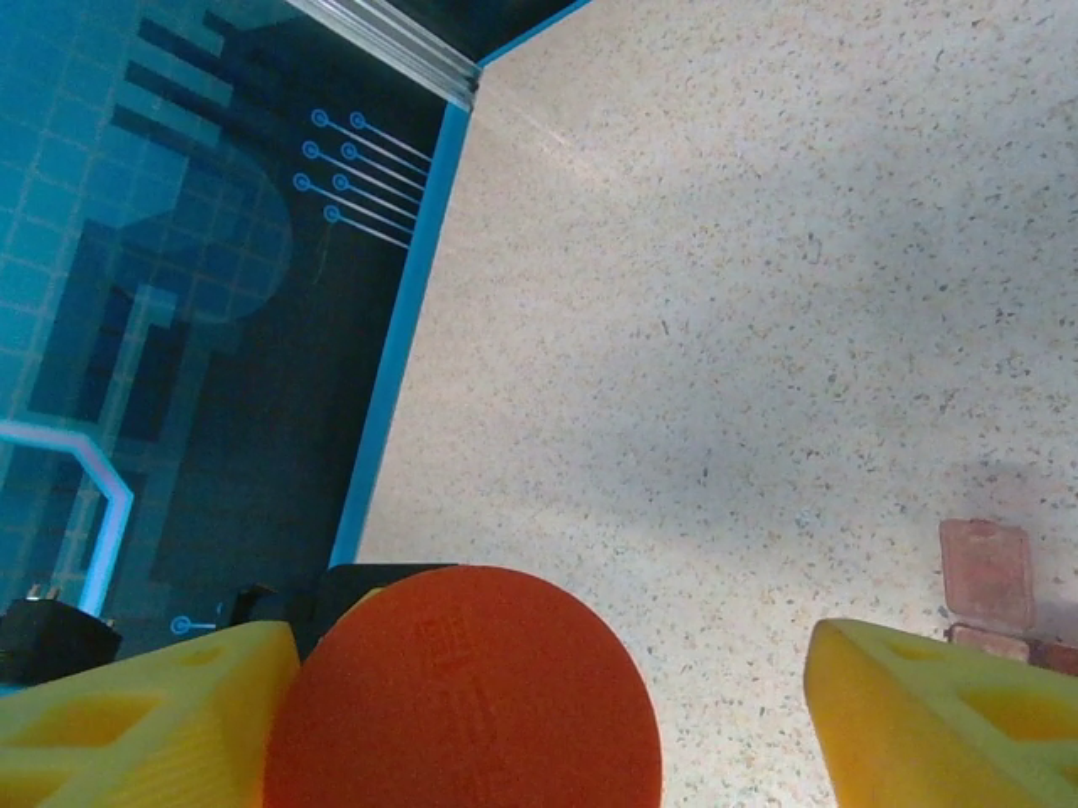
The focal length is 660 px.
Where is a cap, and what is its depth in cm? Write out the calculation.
Pixel: (458, 701)
Endpoints: (290, 686), (645, 686)
Size in pixels = 645 - 290 = 355 px
Actual size ≈ 5.2 cm
Depth = focal length * actual size / size in pixels = 660 * 5.2 / 355 = 9.7 cm
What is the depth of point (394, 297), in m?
0.765
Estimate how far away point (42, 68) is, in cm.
55.0
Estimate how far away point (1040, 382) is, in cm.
26.2
